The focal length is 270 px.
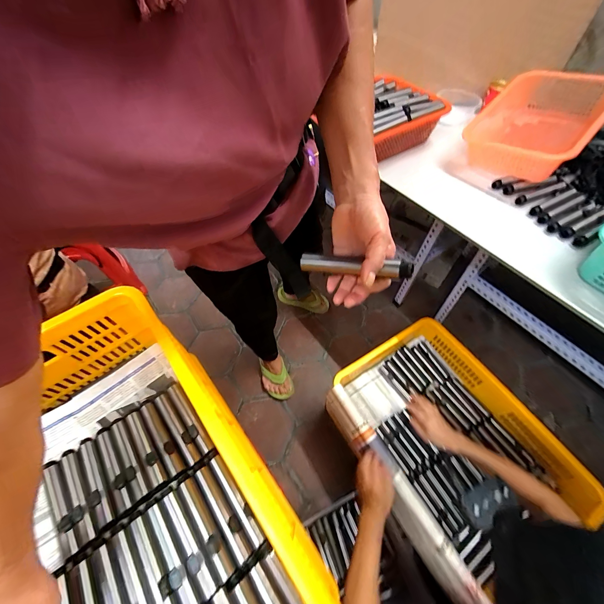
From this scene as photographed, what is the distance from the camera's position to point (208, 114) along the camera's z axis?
21.0cm

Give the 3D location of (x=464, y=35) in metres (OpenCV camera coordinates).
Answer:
(0.670, -1.098, 1.129)

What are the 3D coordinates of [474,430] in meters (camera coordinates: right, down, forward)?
(0.523, 0.391, 0.831)

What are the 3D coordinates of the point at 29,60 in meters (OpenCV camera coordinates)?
(-0.142, -0.126, 0.143)

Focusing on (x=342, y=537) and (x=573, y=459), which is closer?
(x=573, y=459)

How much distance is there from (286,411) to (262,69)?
1.045 m

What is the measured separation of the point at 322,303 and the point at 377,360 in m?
0.419

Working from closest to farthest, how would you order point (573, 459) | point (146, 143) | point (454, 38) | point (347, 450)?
point (146, 143) → point (573, 459) → point (347, 450) → point (454, 38)

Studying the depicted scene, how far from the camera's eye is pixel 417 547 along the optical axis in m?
0.667

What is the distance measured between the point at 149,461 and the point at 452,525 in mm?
758

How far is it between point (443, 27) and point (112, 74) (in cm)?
163.4

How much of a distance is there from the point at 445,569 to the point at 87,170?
90.5 cm

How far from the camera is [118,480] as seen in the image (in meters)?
0.435

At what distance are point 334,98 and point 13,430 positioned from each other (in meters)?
0.468

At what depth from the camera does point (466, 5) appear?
3.674 feet

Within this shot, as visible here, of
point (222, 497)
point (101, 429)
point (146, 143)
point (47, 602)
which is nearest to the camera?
point (146, 143)

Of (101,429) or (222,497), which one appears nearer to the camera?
(222,497)

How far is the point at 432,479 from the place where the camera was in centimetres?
76.7

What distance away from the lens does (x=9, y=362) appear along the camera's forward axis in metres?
0.219

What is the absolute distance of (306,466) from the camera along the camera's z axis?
93.9 cm

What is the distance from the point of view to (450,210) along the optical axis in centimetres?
86.9

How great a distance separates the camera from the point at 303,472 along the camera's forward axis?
3.029ft
